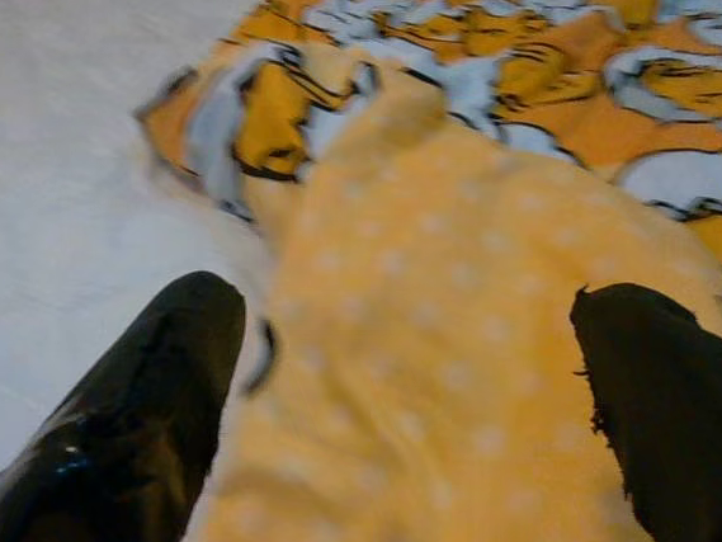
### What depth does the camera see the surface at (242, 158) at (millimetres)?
The surface at (242, 158) sits about 321 millimetres away.

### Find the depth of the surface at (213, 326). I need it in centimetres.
I'd estimate 8.6 centimetres.

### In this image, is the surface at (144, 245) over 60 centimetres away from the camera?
No

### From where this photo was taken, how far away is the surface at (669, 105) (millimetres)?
Its depth is about 452 millimetres.

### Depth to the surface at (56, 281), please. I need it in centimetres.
It's roughly 32.3 centimetres from the lens.

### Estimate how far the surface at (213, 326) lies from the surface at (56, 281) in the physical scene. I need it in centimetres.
Around 28.8 centimetres, point to point.

